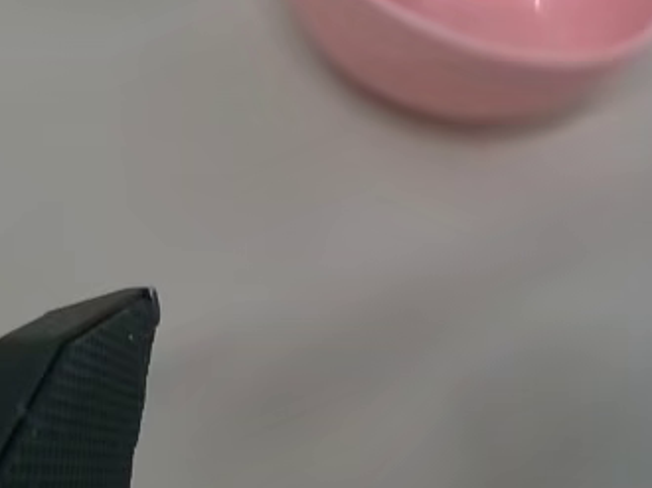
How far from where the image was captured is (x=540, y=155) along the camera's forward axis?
261 mm

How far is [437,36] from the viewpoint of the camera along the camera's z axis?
7.78 inches

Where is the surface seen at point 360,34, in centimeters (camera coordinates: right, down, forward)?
(1.0, -5.8, 21.3)

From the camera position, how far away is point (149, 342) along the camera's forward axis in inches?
3.94

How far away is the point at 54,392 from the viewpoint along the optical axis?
71mm

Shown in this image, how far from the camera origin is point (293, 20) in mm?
261

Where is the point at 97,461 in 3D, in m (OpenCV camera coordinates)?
(-0.023, 0.022, 0.081)

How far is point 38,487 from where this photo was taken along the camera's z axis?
6.7 cm

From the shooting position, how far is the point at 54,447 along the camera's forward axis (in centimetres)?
7.0

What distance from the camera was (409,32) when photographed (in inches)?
7.90

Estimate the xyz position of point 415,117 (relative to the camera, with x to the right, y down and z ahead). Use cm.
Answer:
(3.0, -4.2, 25.3)

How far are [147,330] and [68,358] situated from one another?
0.03 meters

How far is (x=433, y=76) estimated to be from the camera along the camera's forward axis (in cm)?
21.4
